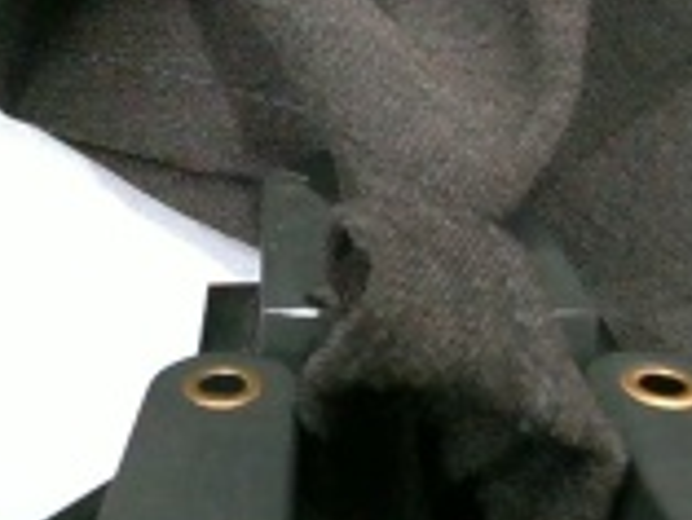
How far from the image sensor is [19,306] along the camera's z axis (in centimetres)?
11.2

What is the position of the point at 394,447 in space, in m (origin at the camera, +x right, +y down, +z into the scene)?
(0.004, 0.014, 0.074)

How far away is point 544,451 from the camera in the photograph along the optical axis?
0.069 metres

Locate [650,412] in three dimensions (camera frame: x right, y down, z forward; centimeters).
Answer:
(2.2, 1.1, 7.1)

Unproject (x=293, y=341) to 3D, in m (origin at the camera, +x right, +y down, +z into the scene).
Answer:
(-0.005, 0.007, 0.082)

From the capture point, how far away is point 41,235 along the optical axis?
11.9 centimetres

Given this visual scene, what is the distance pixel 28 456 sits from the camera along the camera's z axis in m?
0.104

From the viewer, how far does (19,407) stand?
111 millimetres

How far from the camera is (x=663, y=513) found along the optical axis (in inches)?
2.43

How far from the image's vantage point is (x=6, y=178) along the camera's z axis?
0.125 m

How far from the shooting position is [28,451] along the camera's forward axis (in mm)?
107

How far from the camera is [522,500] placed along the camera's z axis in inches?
2.74
